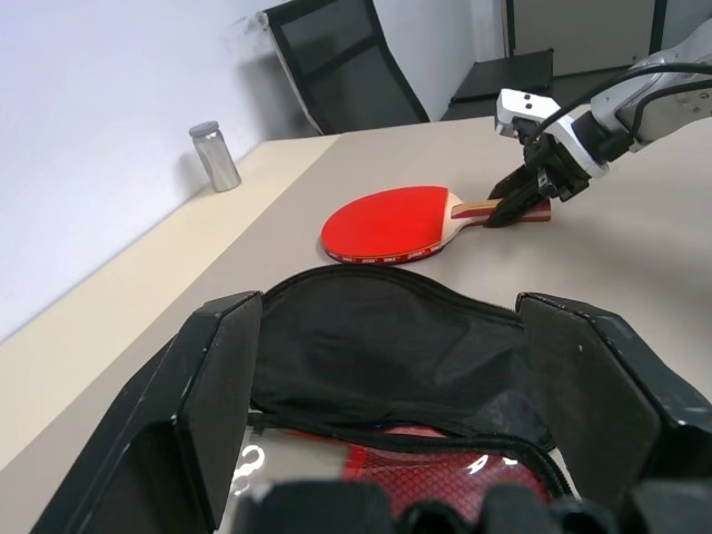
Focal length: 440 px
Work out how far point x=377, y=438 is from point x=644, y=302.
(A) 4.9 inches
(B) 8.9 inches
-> B
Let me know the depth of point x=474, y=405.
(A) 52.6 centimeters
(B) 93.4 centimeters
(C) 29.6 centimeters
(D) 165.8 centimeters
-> C
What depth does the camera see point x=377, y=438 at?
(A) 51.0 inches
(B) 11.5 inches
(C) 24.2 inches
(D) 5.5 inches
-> B
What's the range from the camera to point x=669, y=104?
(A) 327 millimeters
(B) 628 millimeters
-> A
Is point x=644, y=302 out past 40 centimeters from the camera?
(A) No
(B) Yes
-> A
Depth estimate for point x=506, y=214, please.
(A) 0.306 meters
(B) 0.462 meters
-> B
